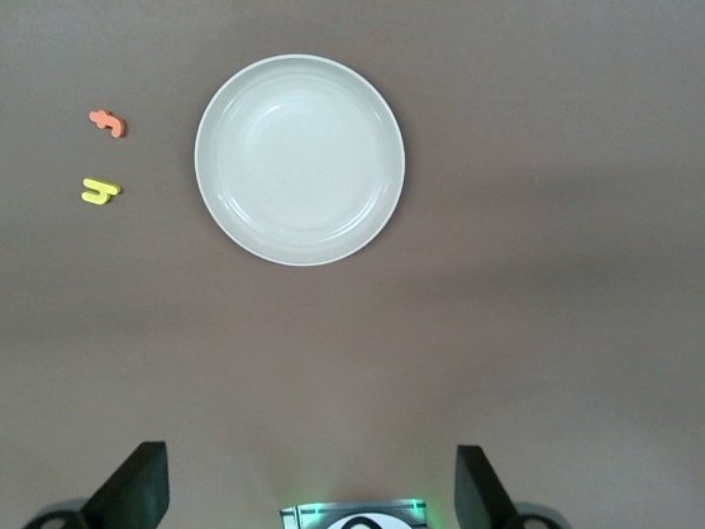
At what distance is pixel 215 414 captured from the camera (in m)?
0.594

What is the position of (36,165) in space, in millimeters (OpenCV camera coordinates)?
(-315, -99, 483)

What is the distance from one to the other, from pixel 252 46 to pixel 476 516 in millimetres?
439

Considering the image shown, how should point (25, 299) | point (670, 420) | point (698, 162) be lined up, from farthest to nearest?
point (670, 420) > point (25, 299) > point (698, 162)

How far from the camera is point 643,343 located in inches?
22.54

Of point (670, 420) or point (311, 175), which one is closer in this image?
point (311, 175)

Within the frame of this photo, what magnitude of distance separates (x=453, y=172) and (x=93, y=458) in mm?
566

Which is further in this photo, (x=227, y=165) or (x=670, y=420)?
(x=670, y=420)

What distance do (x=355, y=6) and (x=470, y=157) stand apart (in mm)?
176

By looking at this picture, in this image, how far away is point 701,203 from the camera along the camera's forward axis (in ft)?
1.684

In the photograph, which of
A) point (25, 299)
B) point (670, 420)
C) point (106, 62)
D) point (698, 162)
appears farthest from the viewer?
point (670, 420)

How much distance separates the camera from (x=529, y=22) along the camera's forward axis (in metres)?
0.449

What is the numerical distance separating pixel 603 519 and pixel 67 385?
0.730 metres

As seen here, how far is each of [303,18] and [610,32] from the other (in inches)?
11.10

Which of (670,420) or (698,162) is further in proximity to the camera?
(670,420)

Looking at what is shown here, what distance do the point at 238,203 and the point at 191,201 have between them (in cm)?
4.9

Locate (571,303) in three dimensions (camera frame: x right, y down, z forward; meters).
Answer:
(0.247, 0.044, 0.551)

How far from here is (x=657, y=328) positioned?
1.854ft

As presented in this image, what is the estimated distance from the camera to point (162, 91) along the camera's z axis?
462 mm

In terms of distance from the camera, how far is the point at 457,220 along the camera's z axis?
20.23 inches

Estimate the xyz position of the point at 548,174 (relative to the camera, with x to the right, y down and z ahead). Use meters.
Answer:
(0.198, -0.092, 0.498)

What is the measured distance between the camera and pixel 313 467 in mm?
627

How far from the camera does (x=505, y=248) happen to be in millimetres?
526
